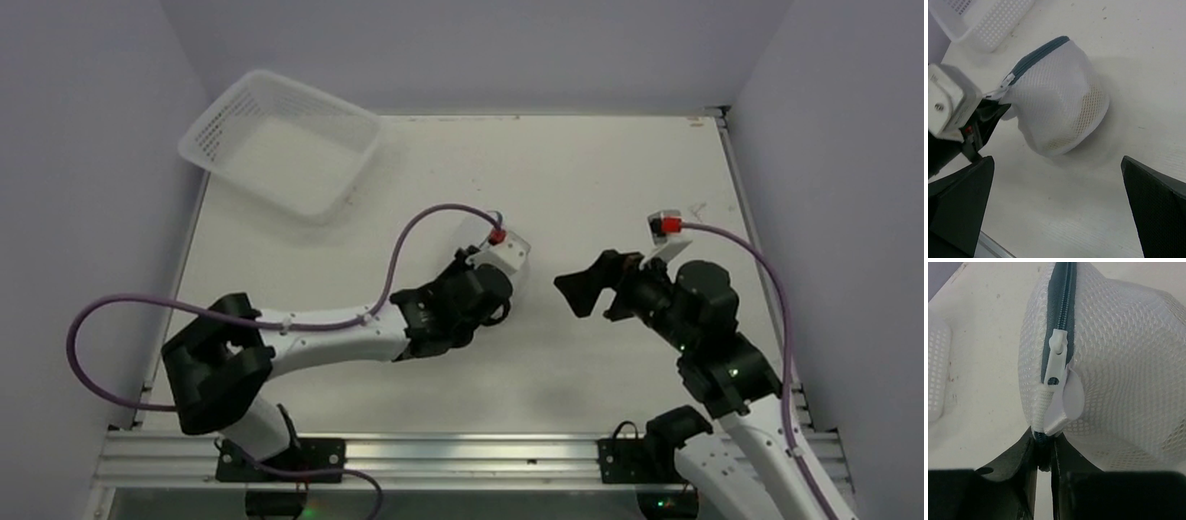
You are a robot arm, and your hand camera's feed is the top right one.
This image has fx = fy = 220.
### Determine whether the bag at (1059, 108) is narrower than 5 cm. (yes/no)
no

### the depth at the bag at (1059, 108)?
0.294 m

